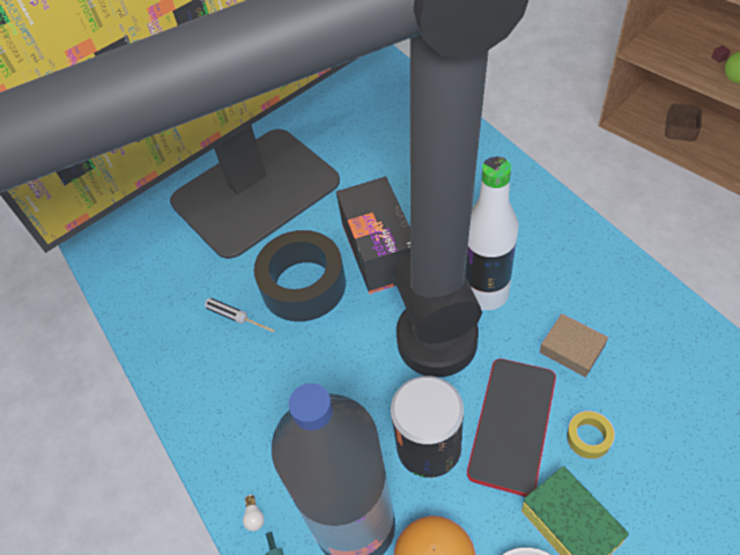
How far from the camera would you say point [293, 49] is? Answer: 0.443 m from the camera.
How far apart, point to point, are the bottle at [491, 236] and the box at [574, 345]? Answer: 0.174 m
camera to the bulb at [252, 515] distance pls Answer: The depth is 0.742 m.
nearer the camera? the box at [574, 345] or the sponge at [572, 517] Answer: The sponge, it seems.
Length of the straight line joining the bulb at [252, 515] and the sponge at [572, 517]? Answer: Estimated: 0.333 m.
